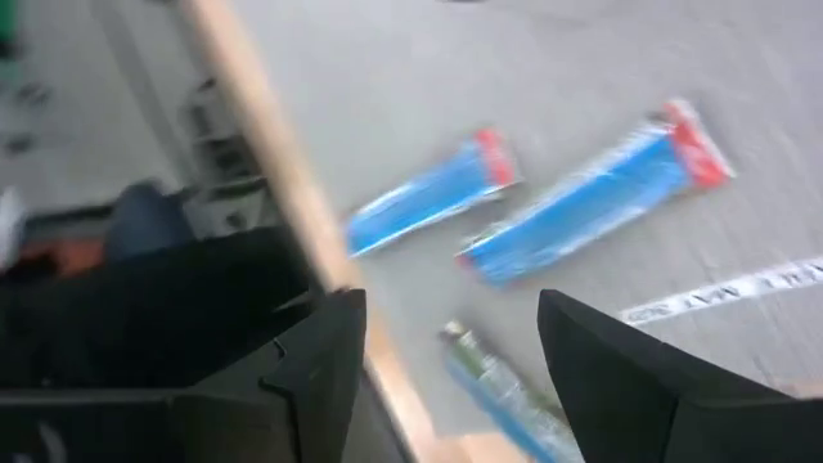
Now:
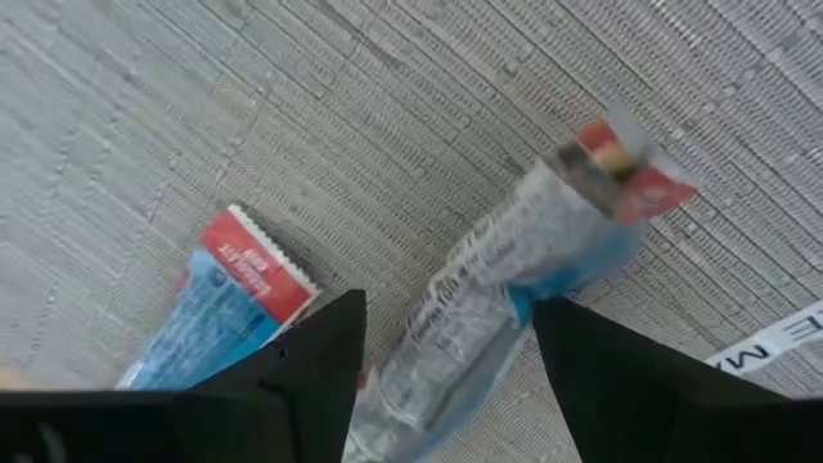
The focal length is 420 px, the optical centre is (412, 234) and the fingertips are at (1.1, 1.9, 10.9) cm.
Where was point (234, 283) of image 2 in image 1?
[479, 161]
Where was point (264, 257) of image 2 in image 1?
[500, 154]
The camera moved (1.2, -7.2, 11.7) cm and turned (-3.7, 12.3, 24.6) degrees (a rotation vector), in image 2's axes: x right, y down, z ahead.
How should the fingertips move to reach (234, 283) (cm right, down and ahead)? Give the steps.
Match in image 1: (479, 161)
Lens distortion: small
Without the rotation = (479, 161) rotated by (3.7, -12.3, -24.6) degrees = (349, 131)
Parallax in y = 131 - 283 = -152 px
Pixels from centre = 131 - 234 = -103 px
Depth = (focal length * move down - pixels from centre * move ahead) / parallax = (420 * (-7.2) - (-103) * 11.7) / (-152) = (-3024 - (-1205.1)) / (-152) = -1818.9 / (-152) = 12.0 cm
Right of the camera = (x - centre x) * depth / focal length = (234 - 412) * 12.0 / 420 = -5.1 cm
Down from the camera = (y - centre y) * depth / focal length = (283 - 234) * 12.0 / 420 = 1.4 cm
Offset = (right, down, depth) - fingertips = (-5.1, 1.4, 12.0) - (1.1, 1.9, 10.9) = (-6.2, -0.5, 1.1) cm
Is that point where the fingertips would close? no
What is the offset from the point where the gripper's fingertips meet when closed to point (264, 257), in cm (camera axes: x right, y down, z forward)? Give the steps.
Match in image 1: (500, 154)
Lens distortion: small
Without the rotation = (500, 154) rotated by (3.7, -12.3, -24.6) degrees = (365, 117)
Parallax in y = 117 - 257 = -140 px
Pixels from centre = 117 - 234 = -117 px
Depth = (focal length * move down - pixels from centre * move ahead) / parallax = (420 * (-7.2) - (-117) * 11.7) / (-140) = (-3024 - (-1368.9)) / (-140) = -1655.1 / (-140) = 11.8 cm
Right of the camera = (x - centre x) * depth / focal length = (264 - 412) * 11.8 / 420 = -4.2 cm
Down from the camera = (y - centre y) * depth / focal length = (257 - 234) * 11.8 / 420 = 0.6 cm
Offset = (right, down, depth) - fingertips = (-4.2, 0.6, 11.8) - (1.1, 1.9, 10.9) = (-5.3, -1.3, 0.9) cm
Is that point where the fingertips would close? no
